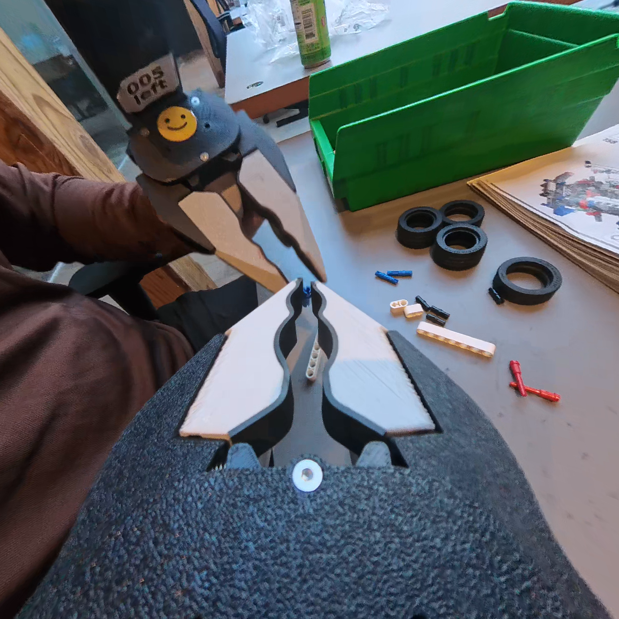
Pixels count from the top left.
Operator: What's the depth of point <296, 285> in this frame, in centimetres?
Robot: 12.9 centimetres
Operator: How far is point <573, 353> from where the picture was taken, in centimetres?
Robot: 18.4 centimetres
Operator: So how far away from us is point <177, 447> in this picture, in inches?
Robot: 2.4 inches
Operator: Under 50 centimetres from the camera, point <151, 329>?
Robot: yes
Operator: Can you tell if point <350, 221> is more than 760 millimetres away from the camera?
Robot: no
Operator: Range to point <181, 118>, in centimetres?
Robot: 17.5 centimetres
